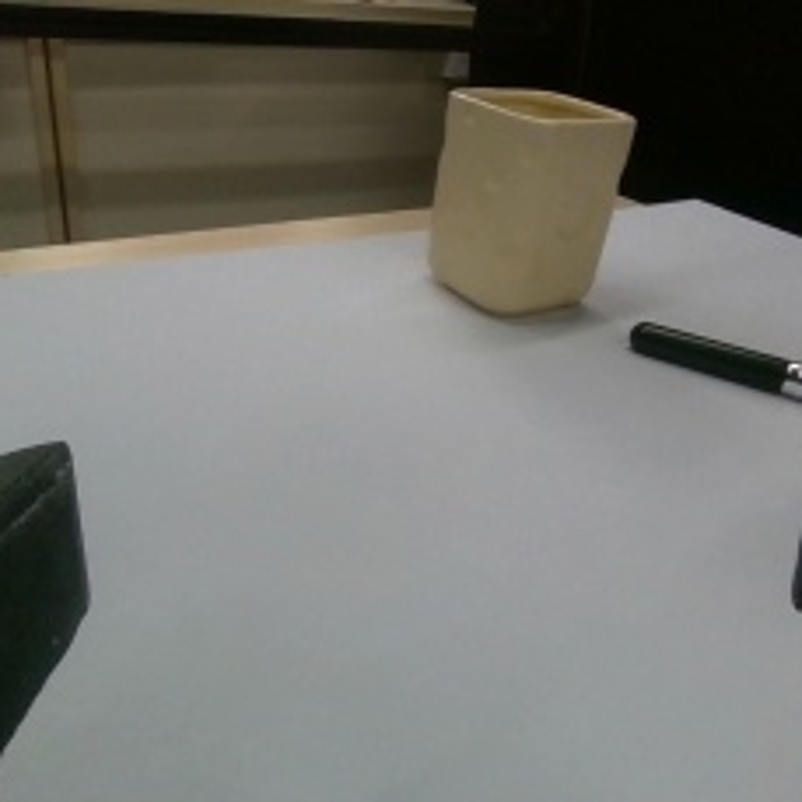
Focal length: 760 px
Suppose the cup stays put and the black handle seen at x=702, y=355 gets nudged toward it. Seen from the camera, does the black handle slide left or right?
left
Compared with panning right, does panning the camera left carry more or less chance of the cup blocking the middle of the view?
less
